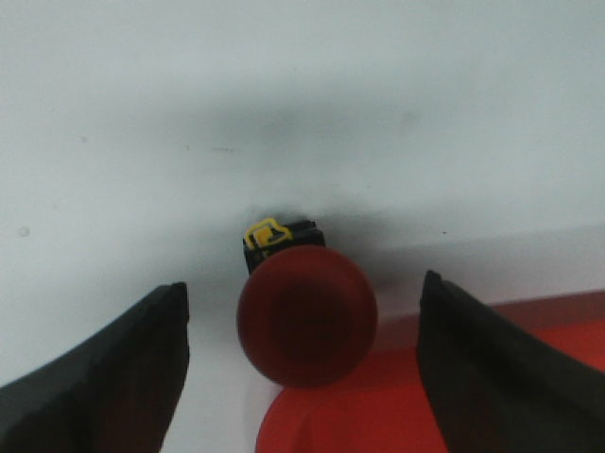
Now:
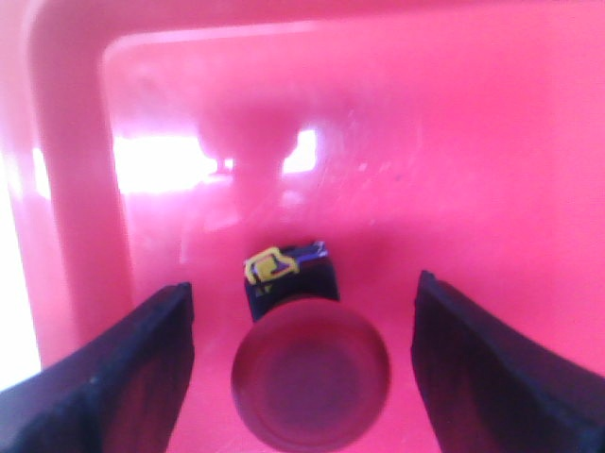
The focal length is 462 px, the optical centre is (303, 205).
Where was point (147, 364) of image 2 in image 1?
on the gripper
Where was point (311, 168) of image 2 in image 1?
out of view
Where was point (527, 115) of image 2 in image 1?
out of view
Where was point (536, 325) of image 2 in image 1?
out of view
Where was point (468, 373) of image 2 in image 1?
on the gripper
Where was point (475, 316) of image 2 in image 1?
on the gripper
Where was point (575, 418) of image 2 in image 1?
on the gripper
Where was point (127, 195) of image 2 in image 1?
out of view
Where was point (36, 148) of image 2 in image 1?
out of view
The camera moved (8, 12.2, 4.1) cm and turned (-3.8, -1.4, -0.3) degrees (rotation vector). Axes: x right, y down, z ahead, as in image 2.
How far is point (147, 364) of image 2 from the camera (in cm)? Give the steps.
Same point in image 1: it moves with the camera, so can't triangulate
Depth by eye ≈ 9.1 cm
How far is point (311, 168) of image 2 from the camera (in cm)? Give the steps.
Same point in image 1: out of view, so can't triangulate
Depth by eye ≈ 18.1 cm
